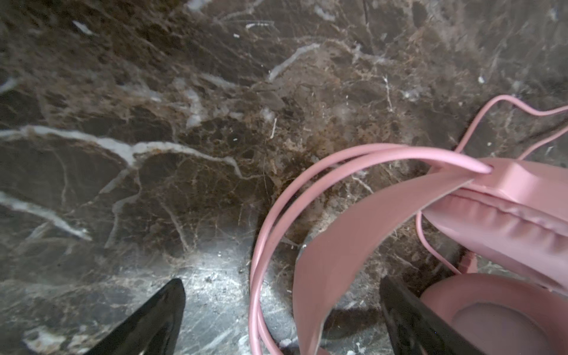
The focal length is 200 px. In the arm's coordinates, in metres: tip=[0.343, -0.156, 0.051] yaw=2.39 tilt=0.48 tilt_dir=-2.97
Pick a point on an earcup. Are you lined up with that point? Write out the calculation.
Earcup: at (513, 234)
Going straight down, the gripper lands at: (263, 257)
Error right in the picture ≈ 0.116 m
Error up in the picture ≈ 0.022 m
Picture right, in the arm's axes = (cos(yaw), sin(yaw)) = (cos(2.39), sin(2.39)) = (-0.731, 0.683)
Picture up, in the arm's axes = (-sin(yaw), cos(yaw)) = (-0.683, -0.731)
Move = error right * picture right + error up * picture up = 0.116 * (-0.731, 0.683) + 0.022 * (-0.683, -0.731) = (-0.100, 0.063) m
Target = tip + move = (0.343, -0.156) + (-0.100, 0.063) = (0.243, -0.093) m
Distance to move = sqrt((-0.100)^2 + 0.063^2) = 0.118 m
Lined up (within 0.02 m)? 0.118 >= 0.02, so no
